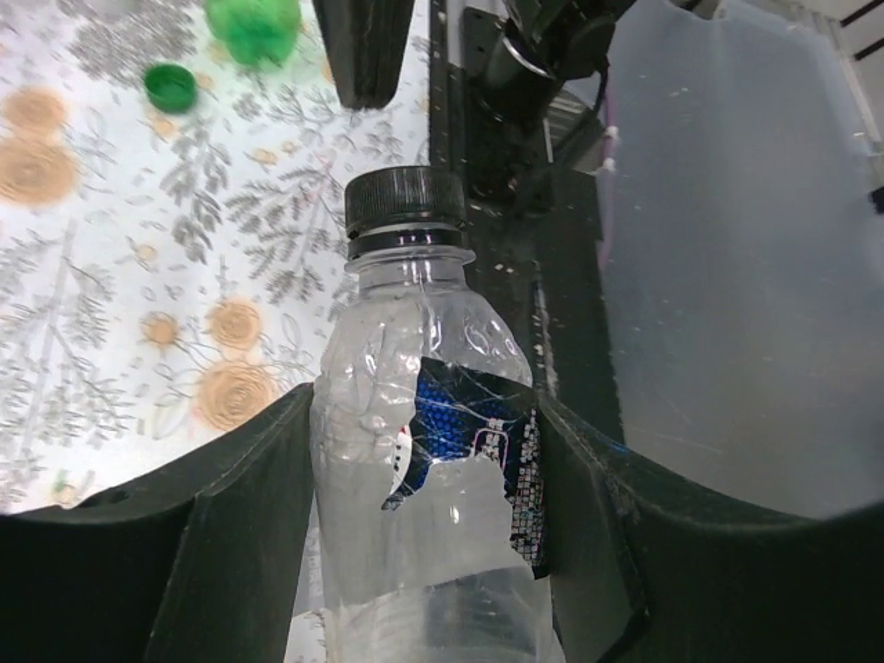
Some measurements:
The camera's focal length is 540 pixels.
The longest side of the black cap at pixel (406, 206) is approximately 28 mm.
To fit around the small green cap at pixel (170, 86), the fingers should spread 29 mm.
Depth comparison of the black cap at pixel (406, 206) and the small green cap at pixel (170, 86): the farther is the small green cap.
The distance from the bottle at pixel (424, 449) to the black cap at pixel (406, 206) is 53 mm.
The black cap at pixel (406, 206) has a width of 18 mm.
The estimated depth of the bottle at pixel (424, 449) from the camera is 105 mm.
